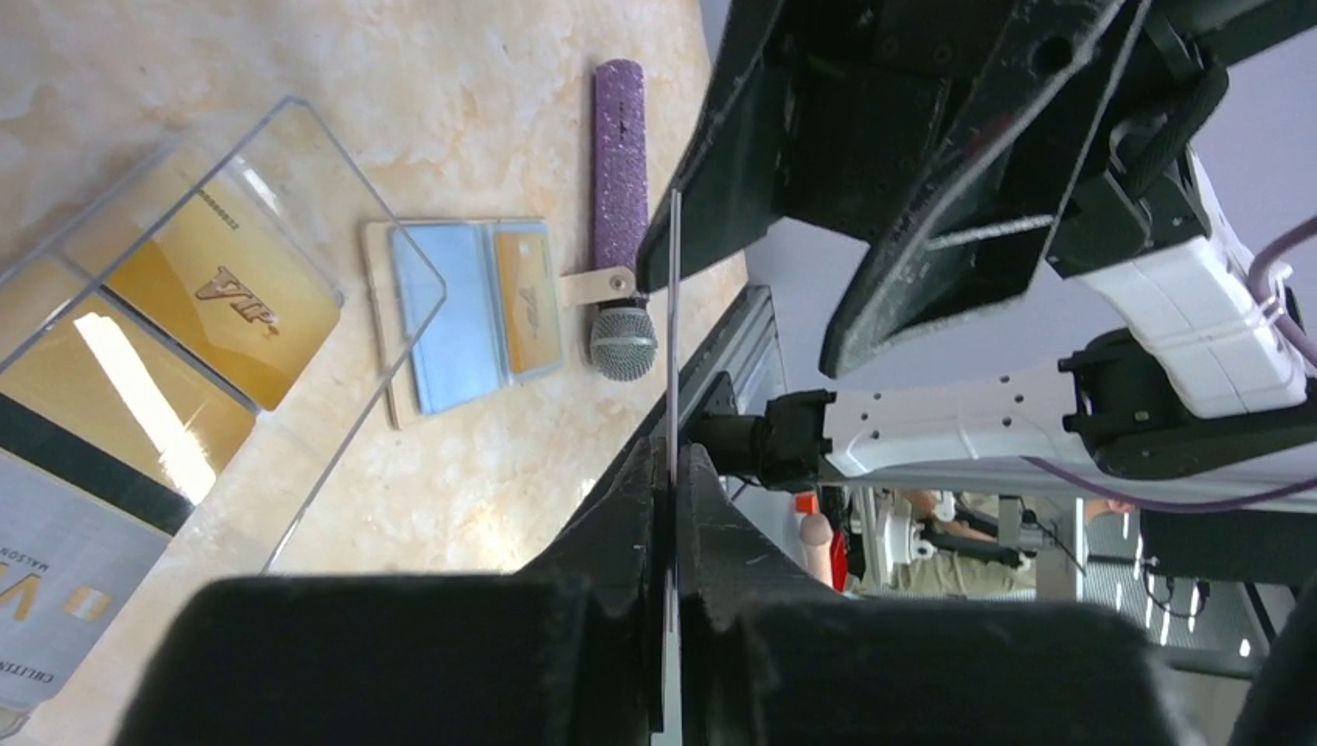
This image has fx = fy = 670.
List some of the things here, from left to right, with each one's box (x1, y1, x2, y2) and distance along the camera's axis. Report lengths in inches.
1. clear acrylic box: [0, 98, 446, 734]; 9.5 in
2. blue notepad: [390, 224, 506, 415]; 14.6 in
3. purple microphone: [590, 59, 657, 381]; 19.0 in

